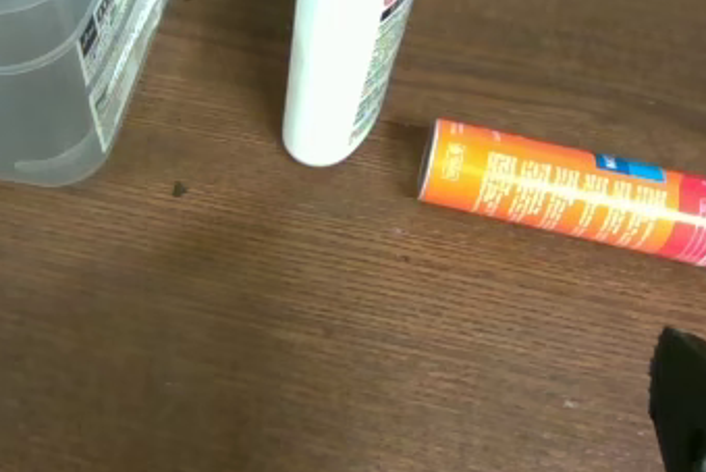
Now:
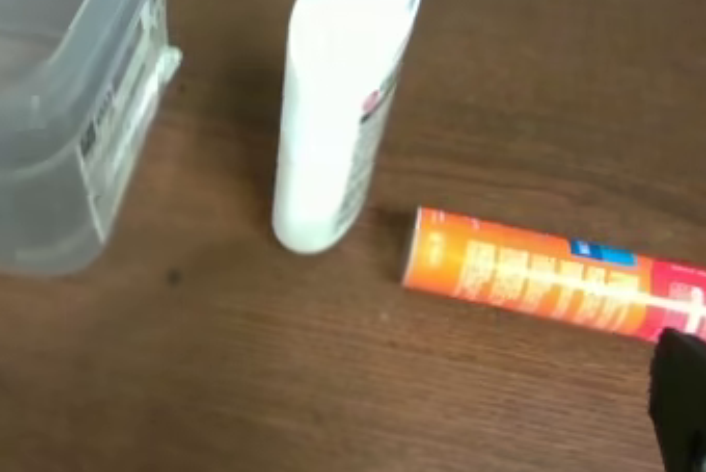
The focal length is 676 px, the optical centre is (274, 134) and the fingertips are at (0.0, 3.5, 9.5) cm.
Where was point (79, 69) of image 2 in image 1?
out of view
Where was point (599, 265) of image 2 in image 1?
[625, 179]
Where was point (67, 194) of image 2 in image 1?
[67, 95]
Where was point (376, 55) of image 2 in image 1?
out of view
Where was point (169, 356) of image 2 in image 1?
[175, 267]
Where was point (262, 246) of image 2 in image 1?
[272, 158]
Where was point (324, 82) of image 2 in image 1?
out of view
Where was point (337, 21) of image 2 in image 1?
out of view
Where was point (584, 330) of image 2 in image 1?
[605, 247]
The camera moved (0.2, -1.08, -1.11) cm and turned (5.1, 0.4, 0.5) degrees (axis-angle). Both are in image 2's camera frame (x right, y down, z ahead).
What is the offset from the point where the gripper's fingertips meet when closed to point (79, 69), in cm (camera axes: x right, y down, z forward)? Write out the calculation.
In image 1: out of view, so can't triangulate
Depth ≈ 16.1 cm
Right of the camera = (x - centre x) * depth / focal length = (79 - 274) * 16.1 / 676 = -4.6 cm
Down from the camera = (y - centre y) * depth / focal length = (69 - 134) * 16.1 / 676 = -1.5 cm
Offset = (right, down, depth) - fingertips = (-4.6, -1.5, 16.1) - (0.0, 3.5, 9.5) = (-4.6, -5.0, 6.6) cm
Between the fingers? no
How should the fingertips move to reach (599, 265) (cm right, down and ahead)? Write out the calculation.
In image 1: (625, 179)
Lens distortion: small
With the camera's turn undone = (625, 179) rotated by (-5.1, -0.4, -0.5) degrees = (623, 237)
Disparity in y = 237 - 265 = -28 px
Pixels from centre = 237 - 134 = 103 px
Depth = (focal length * move down - pixels from centre * move ahead) / disparity = (676 * (-1.08) - 103 * (-1.11)) / (-28) = (-730.08 - (-114.33)) / (-28) = -615.75 / (-28) = 22.0 cm
Right of the camera = (x - centre x) * depth / focal length = (599 - 274) * 22.0 / 676 = 10.6 cm
Down from the camera = (y - centre y) * depth / focal length = (265 - 134) * 22.0 / 676 = 4.3 cm
Offset = (right, down, depth) - fingertips = (10.6, 4.3, 22.0) - (0.0, 3.5, 9.5) = (10.6, 0.8, 12.5) cm
Between the fingers? no
